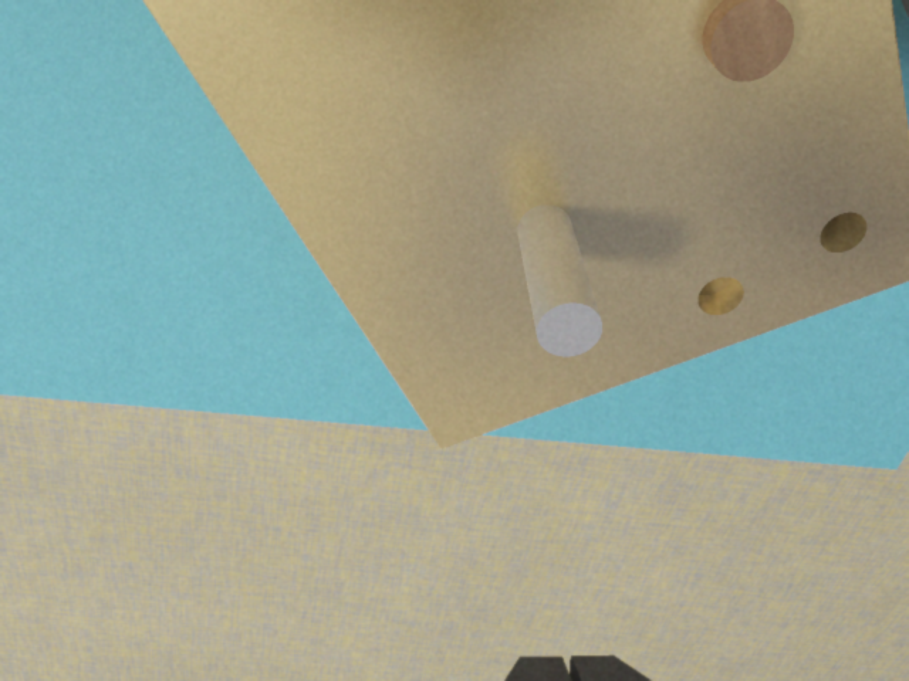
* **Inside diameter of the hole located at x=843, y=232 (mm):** 11
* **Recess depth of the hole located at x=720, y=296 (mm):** 9
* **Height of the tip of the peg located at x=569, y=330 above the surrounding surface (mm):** 41
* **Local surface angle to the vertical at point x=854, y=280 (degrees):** 90
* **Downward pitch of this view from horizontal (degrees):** 54
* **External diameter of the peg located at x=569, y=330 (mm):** 13
